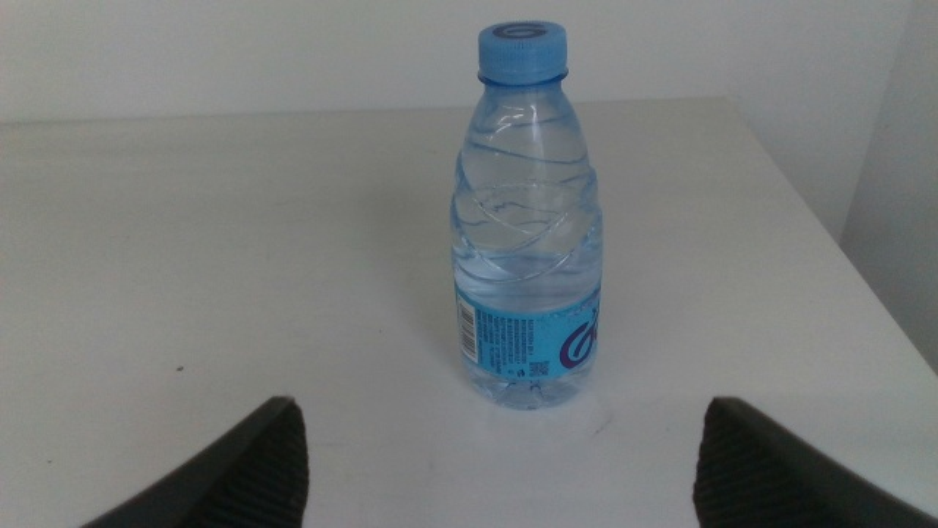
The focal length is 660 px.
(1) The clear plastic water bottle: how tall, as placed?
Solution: 0.164 m
